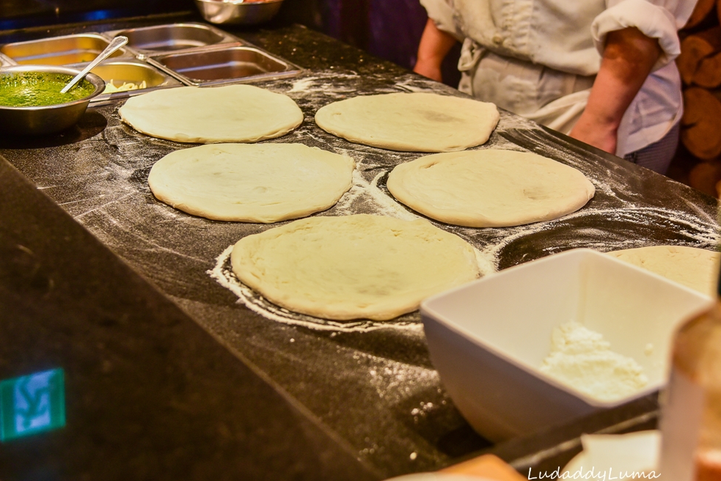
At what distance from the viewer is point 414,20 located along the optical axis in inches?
175

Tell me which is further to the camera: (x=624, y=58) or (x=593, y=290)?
(x=624, y=58)

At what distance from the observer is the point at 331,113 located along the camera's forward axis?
2377mm

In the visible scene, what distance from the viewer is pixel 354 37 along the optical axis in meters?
4.70

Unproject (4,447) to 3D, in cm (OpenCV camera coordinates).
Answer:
(-36, 21, 83)

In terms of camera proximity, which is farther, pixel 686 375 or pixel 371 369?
pixel 371 369

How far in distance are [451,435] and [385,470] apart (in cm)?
12

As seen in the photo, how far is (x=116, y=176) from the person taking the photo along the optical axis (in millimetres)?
1977

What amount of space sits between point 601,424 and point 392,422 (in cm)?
39

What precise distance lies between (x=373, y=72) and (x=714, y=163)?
210cm

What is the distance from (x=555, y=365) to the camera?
44.4 inches

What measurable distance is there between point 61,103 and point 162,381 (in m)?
1.41

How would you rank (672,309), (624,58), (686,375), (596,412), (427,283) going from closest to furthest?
1. (686,375)
2. (596,412)
3. (672,309)
4. (427,283)
5. (624,58)

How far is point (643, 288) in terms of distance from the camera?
112 cm

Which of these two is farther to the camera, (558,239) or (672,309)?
(558,239)

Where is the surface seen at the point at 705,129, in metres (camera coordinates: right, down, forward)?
(1.64, -0.53, 4.02)

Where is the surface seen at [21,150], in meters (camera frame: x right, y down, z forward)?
(-0.85, -0.23, 2.10)

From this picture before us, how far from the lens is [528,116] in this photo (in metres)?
2.84

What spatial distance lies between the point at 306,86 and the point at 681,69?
221 centimetres

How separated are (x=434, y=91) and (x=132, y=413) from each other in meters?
1.99

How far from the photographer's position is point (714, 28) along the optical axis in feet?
12.7

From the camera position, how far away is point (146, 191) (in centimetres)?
191

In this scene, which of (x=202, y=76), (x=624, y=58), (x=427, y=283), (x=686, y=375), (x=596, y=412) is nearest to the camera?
(x=686, y=375)
